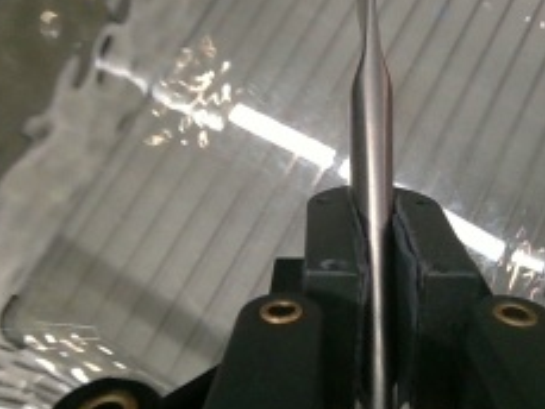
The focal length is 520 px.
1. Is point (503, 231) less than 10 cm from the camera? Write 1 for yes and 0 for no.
0
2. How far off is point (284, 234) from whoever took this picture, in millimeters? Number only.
173
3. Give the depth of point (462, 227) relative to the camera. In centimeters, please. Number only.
16.5
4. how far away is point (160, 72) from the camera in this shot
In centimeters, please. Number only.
19.1
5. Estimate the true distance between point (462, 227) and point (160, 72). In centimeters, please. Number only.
12.0
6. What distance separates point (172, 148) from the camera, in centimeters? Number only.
18.6
